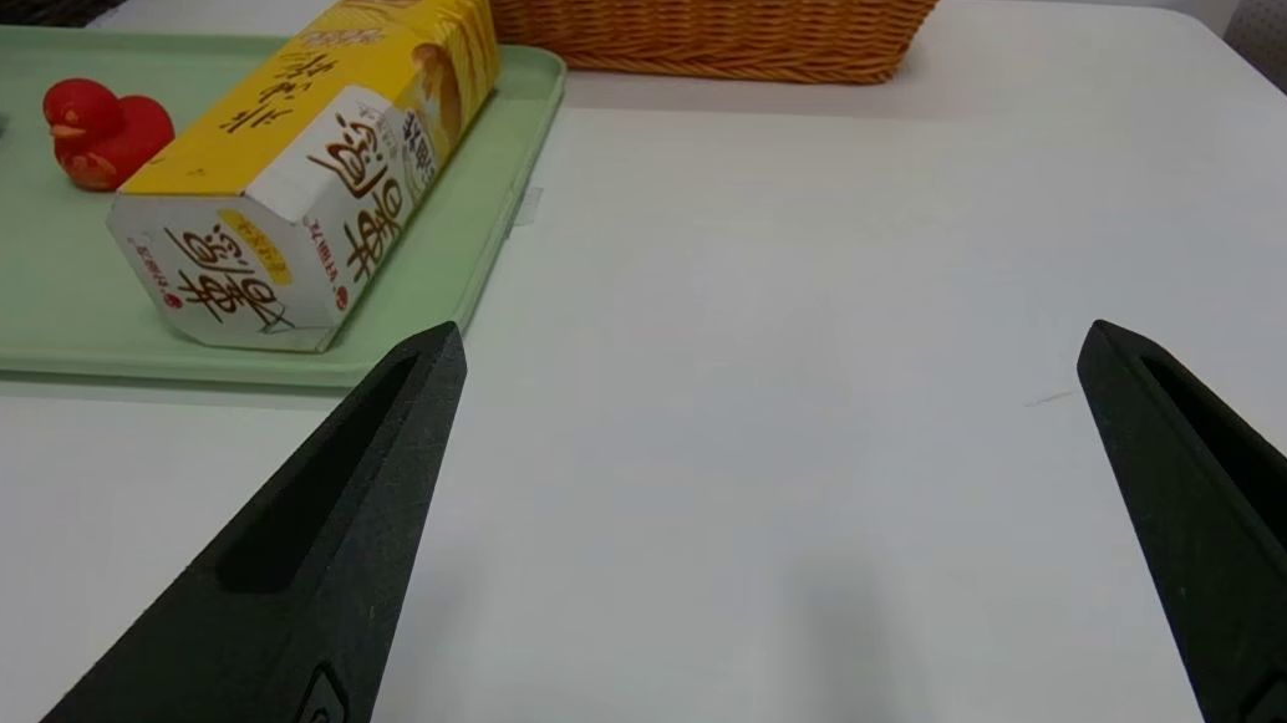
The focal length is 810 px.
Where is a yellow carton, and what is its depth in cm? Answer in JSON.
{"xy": [264, 210], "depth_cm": 23.1}
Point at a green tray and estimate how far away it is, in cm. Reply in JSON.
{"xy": [21, 298], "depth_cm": 29.1}
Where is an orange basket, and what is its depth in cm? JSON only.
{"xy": [784, 5], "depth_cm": 40.9}
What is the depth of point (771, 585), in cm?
21.4
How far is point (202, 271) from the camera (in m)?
0.249
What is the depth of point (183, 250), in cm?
24.3
